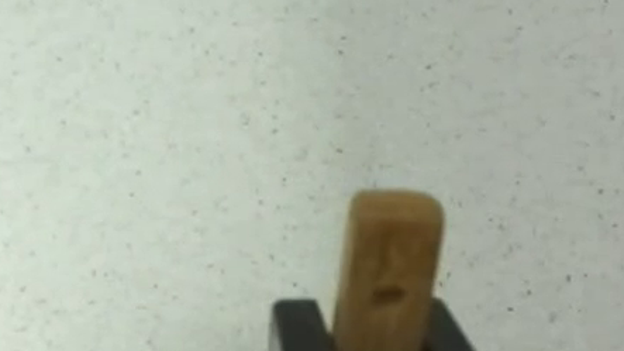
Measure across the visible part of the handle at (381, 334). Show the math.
Real size ≈ 1.3 cm
Endpoints: (332, 326), (422, 342)
Apparent size = √((422 − 332)² + (342 − 326)²) = 91 px
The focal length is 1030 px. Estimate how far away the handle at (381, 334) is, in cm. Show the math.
Distance from the camera = focal length × real size ÷ apparent size = 1030 × 1.3 ÷ 91 = 14.7 cm
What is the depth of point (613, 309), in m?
0.43
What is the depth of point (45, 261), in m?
0.42
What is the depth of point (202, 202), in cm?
43.3
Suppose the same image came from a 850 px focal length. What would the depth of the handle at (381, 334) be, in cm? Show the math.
Distance from the camera = focal length × real size ÷ apparent size = 850 × 1.3 ÷ 91 = 12.1 cm
